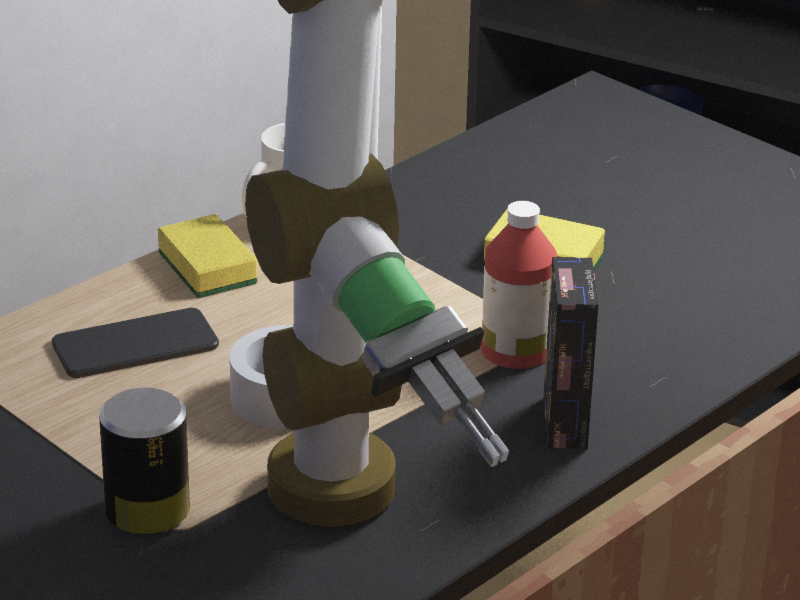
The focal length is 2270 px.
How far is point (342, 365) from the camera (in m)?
1.919
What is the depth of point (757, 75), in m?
3.306
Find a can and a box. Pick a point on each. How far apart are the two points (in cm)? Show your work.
Can: pixel (145, 461), depth ~ 192.3 cm
Box: pixel (570, 352), depth ~ 203.7 cm
Gap across the image ~ 37.9 cm
Depth gap = 203.7 - 192.3 = 11.4 cm
Total distance = sqrt(gap across the image**2 + depth gap**2) = sqrt(37.9**2 + 11.4**2) = 39.6 cm
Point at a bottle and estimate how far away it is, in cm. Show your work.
Location: (517, 291)
Edge pixels: (514, 368), (523, 201)
Size in the image = sqrt((523 - 514)**2 + (368 - 201)**2) = 167 px
Physical size ~ 16.6 cm
Distance from the camera = focal length * physical size / size in the image = 2270 * 16.6 / 167 = 225.6 cm
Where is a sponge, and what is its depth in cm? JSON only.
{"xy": [207, 255], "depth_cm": 231.3}
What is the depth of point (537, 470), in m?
2.064
